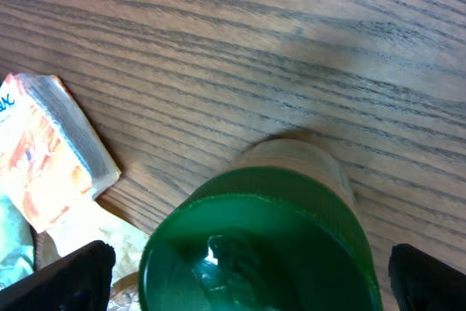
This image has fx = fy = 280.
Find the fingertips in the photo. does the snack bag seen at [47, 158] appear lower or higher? higher
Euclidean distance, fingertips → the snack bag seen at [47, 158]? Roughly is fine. 13 centimetres
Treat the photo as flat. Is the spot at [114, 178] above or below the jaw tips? above
